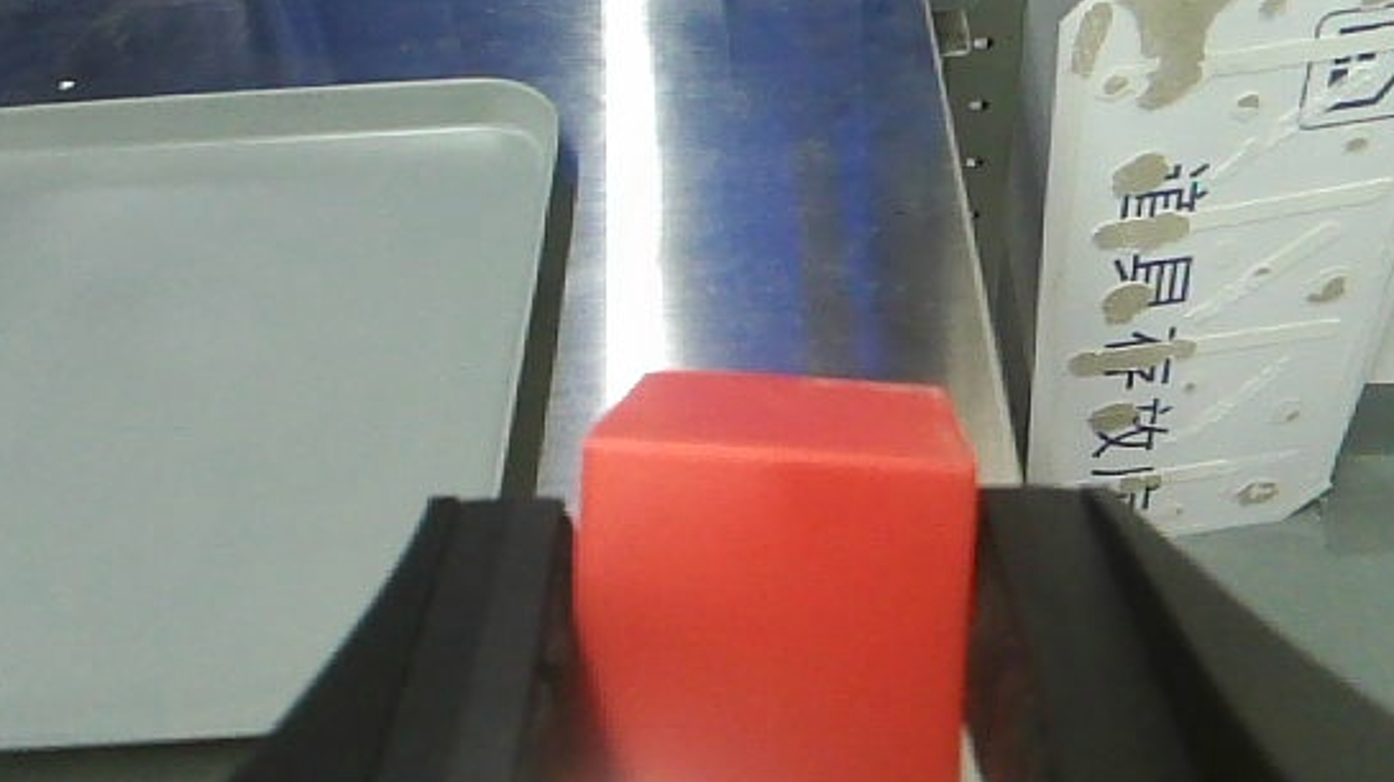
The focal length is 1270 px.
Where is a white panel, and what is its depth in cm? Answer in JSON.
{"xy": [1280, 177], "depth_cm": 94.1}
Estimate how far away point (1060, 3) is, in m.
0.855
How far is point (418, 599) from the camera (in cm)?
9.4
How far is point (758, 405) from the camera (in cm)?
11.4
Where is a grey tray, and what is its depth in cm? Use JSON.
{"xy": [205, 410], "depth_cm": 36.8}
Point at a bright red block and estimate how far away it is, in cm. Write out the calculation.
Pixel: (776, 599)
Opposite edges: (575, 595), (968, 621)
Size in pixels = √((968 - 575)² + (621 - 595)²) = 394 px
Physical size ≈ 3.1 cm
Distance = focal length · physical size / size in pixels = 1270 · 3.1 / 394 = 10.0 cm
